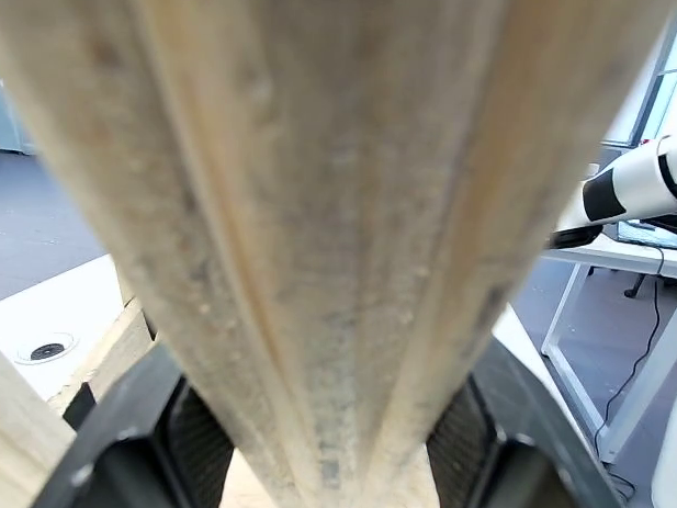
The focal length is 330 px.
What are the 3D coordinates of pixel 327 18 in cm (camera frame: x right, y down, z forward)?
(-0.1, -2.1, 3.1)

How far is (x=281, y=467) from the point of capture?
0.232 ft

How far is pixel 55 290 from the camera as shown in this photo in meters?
0.455

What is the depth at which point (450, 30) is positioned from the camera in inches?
1.25

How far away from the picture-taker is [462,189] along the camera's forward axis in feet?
0.128

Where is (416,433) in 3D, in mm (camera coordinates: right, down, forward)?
(16, 36, 65)

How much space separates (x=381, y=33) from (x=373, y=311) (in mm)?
32

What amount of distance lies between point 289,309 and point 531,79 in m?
0.038

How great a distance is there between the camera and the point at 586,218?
1.167ft

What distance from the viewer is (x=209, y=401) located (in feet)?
0.194

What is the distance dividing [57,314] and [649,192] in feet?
2.127

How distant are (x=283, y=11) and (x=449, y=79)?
0.017 m

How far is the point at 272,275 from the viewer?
43 mm

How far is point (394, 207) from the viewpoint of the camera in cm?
3.9

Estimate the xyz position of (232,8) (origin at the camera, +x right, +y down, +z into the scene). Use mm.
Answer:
(-10, -22, 31)

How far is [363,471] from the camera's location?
73 mm

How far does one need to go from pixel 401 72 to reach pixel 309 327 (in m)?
0.034

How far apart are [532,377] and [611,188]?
364mm
